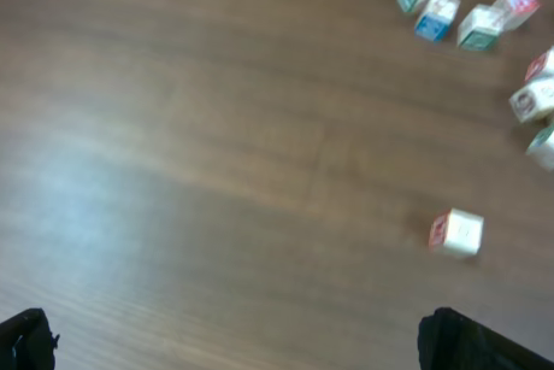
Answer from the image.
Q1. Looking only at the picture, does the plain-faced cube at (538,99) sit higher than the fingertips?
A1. Yes.

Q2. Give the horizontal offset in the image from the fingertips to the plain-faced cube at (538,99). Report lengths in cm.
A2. For the plain-faced cube at (538,99): 30.0 centimeters to the right.

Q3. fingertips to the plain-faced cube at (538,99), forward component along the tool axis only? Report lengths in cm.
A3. 32.3 centimeters forward.

